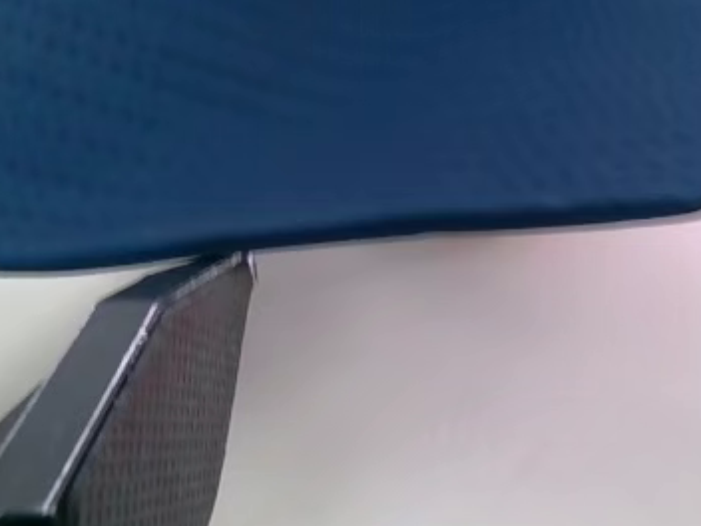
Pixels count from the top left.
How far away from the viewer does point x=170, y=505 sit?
around 7.6 centimetres
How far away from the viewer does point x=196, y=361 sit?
around 8.3 centimetres
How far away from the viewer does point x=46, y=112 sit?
around 11.1 centimetres
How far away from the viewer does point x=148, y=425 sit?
around 7.2 centimetres
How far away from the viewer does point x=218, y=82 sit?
around 11.6 centimetres
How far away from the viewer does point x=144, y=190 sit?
around 10.1 centimetres
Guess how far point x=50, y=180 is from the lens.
around 10.5 centimetres
